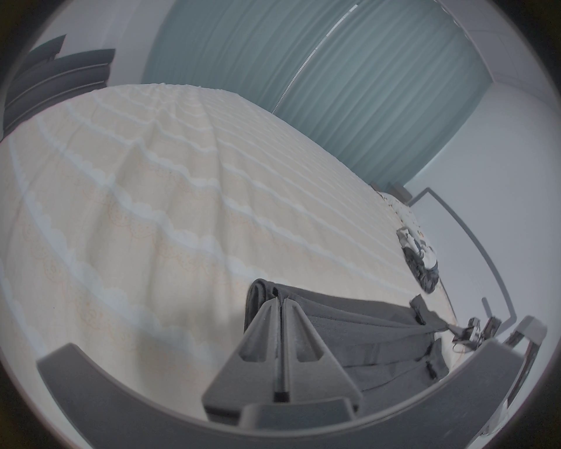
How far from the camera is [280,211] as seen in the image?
0.775 feet

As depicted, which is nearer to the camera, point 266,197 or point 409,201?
point 266,197

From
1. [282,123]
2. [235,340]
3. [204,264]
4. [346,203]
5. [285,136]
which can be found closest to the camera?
[235,340]

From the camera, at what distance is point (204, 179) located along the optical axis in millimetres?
182

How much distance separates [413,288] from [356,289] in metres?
0.384

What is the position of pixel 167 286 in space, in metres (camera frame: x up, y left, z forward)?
(-0.047, 0.085, 0.094)

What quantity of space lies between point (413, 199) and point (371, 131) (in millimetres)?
934

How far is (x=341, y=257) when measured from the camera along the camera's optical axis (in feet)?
0.815

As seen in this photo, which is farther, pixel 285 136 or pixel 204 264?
pixel 285 136

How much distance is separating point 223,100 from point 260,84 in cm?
79.7

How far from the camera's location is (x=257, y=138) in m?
0.402

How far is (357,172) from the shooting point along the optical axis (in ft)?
4.956

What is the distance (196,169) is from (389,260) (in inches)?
20.36

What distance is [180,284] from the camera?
3.96 inches

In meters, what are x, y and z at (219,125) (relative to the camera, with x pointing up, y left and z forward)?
(0.251, 0.154, 0.327)

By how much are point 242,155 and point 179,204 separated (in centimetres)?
18.5

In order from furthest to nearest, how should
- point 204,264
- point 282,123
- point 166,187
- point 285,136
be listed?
point 282,123 > point 285,136 > point 166,187 > point 204,264

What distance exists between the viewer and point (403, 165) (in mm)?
1356

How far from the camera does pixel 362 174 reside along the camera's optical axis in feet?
4.955

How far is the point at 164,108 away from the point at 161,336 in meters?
0.431

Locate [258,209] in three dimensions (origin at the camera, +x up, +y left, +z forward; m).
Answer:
(0.022, 0.031, 0.211)

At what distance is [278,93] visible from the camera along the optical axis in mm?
1065
